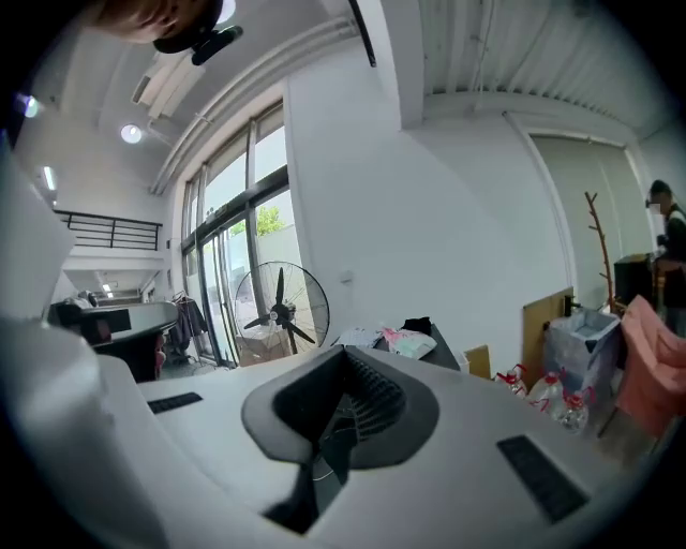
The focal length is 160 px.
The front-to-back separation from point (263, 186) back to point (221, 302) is 0.4 m.
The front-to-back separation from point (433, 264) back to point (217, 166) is 1.6 m.
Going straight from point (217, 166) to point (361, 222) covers 3.9 m.
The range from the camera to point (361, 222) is 1.4 m.
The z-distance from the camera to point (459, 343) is 1.1 m.
